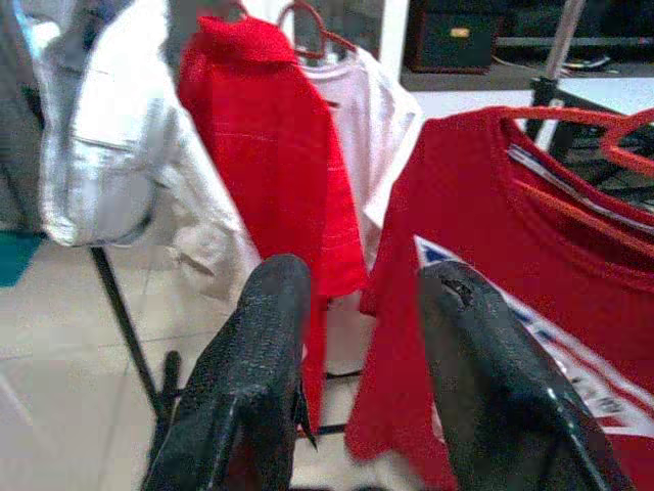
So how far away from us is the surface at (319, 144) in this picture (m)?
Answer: The camera is 0.468m from the surface at (319, 144).
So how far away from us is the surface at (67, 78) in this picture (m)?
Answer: The camera is 0.465m from the surface at (67, 78).
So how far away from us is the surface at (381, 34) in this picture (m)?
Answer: The camera is 1.055m from the surface at (381, 34).
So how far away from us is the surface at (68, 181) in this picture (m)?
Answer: The camera is 0.435m from the surface at (68, 181).
